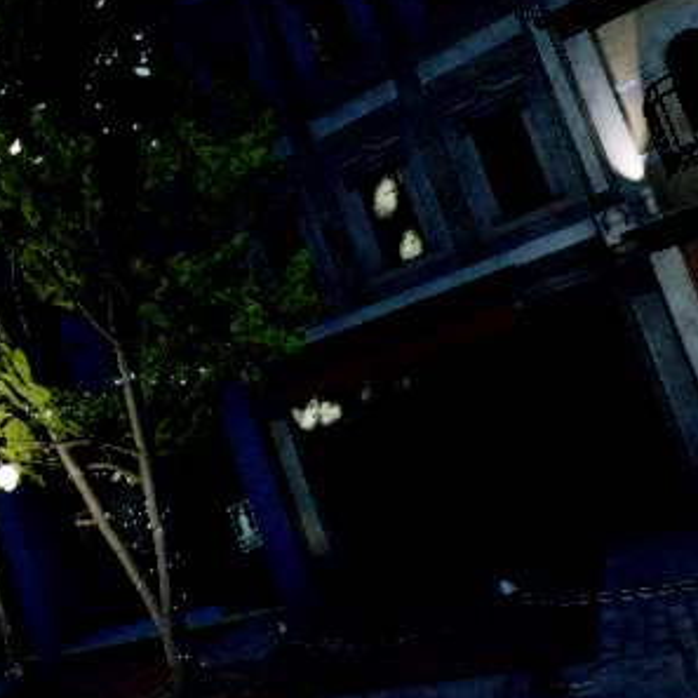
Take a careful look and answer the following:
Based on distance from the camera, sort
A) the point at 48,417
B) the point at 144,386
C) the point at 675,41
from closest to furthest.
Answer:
the point at 48,417 → the point at 144,386 → the point at 675,41

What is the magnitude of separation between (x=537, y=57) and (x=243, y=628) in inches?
332

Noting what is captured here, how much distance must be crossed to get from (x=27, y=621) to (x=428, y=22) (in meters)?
11.8

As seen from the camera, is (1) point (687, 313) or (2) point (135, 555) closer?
(2) point (135, 555)

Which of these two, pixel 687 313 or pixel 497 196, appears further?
pixel 497 196

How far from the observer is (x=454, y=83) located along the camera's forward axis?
10.3 metres

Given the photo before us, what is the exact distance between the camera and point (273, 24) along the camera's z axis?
11324 millimetres

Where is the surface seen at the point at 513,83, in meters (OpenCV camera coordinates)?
(1.94, -3.31, 10.14)

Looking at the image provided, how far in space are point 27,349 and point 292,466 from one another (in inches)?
174

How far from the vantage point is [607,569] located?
28.1 ft

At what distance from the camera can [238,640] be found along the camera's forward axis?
988 cm

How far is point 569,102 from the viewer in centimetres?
989

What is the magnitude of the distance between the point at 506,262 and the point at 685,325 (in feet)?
6.79

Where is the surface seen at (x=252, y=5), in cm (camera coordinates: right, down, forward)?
(-153, -513, 1142)

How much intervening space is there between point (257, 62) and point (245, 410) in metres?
5.31

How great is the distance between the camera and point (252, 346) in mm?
6962

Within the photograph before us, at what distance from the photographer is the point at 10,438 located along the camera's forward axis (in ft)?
26.1

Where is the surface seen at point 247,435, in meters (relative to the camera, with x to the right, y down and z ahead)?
(-1.55, 1.29, 10.93)

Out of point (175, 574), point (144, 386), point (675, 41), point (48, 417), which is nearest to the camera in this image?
point (48, 417)

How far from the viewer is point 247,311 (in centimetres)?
677

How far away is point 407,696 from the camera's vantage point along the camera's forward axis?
6.45 m

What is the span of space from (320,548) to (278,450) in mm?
1567

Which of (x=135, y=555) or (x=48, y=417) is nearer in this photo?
(x=48, y=417)
